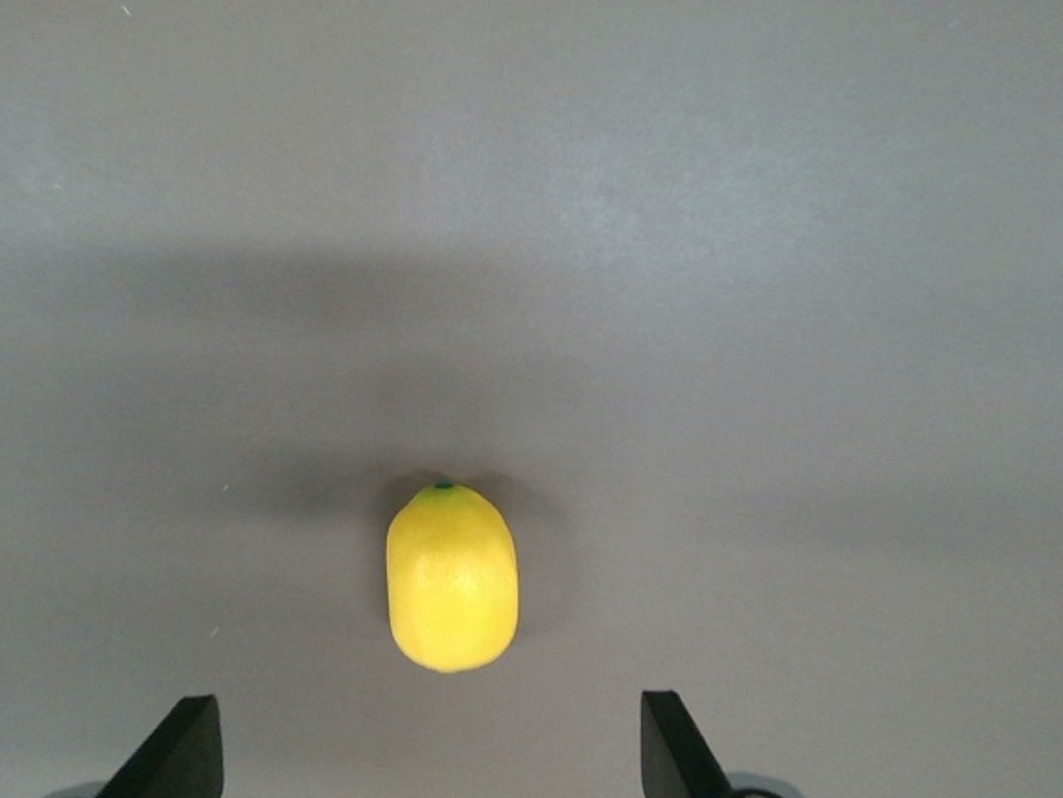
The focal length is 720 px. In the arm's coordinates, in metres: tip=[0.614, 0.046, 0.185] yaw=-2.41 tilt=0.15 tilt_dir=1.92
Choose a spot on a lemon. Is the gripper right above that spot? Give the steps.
Lemon: at (450, 548)
Where the gripper would land: (473, 470)
Offset right in the image ≈ -0.007 m
Offset up in the image ≈ -0.020 m
Image right, in the arm's axes = (cos(yaw), sin(yaw)) = (cos(-2.41), sin(-2.41)) = (-0.744, -0.668)
Image up, in the arm's axes = (-sin(yaw), cos(yaw)) = (0.668, -0.744)
Move = offset right × image right + offset up × image up = -0.007 × (-0.744, -0.668) + (-0.020) × (0.668, -0.744) = (-0.008, 0.020) m
Target = tip + move = (0.614, 0.046) + (-0.008, 0.020) = (0.606, 0.066) m
Distance to move = √((-0.008)² + 0.020²) = 0.022 m
Lined up (within 0.02 m)? 0.022 ≥ 0.02, so no
